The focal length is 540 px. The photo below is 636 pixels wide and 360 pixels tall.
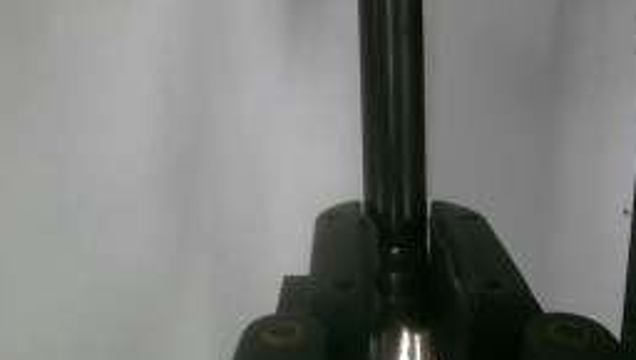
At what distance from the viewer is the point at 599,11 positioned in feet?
0.616

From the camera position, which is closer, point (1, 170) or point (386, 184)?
point (386, 184)

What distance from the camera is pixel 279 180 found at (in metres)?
0.171

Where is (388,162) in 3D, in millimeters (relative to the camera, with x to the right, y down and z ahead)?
(11, -3, 84)

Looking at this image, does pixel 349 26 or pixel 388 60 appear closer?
pixel 388 60

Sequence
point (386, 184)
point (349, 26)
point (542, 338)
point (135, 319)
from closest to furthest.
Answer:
point (542, 338), point (386, 184), point (135, 319), point (349, 26)

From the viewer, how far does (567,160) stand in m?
0.176

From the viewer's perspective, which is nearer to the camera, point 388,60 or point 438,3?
point 388,60

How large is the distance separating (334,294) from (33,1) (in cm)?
15.3

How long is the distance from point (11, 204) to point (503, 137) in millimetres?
154

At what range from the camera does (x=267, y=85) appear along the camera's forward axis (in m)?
0.176

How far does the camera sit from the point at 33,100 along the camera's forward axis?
0.558 ft

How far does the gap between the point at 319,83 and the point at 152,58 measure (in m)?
0.053

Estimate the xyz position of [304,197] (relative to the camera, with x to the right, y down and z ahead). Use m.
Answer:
(-0.004, 0.006, 0.170)

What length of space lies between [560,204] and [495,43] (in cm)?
5.9

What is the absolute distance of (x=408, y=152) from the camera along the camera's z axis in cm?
8.3

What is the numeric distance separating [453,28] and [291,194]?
79 mm

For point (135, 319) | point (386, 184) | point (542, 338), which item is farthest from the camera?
point (135, 319)

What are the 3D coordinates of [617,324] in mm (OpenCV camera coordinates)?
(97, 47, 167)

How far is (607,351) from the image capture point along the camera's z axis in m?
0.062

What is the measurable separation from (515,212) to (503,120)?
3.1 centimetres

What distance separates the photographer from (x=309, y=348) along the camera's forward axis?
2.56 inches

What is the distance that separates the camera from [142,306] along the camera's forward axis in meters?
0.161
